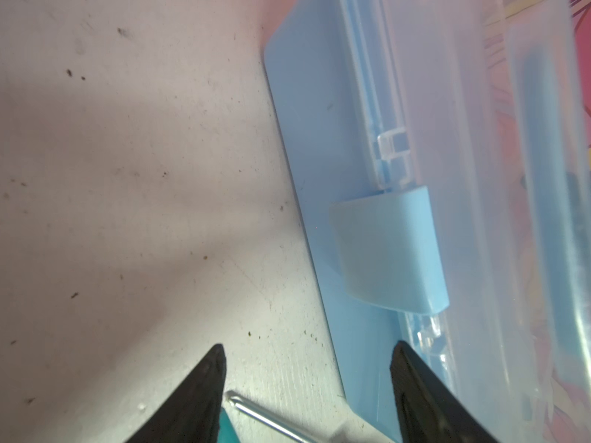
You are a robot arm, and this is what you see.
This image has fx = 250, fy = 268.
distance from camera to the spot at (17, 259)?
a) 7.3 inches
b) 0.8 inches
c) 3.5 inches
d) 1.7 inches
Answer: c
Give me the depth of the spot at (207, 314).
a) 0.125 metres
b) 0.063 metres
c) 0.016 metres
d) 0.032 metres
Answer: a
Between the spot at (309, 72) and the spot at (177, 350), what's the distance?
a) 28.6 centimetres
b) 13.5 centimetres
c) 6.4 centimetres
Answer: b
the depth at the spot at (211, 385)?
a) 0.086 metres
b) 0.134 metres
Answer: a
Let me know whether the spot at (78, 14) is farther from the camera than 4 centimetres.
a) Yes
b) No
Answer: a
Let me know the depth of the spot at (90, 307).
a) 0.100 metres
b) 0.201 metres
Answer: a
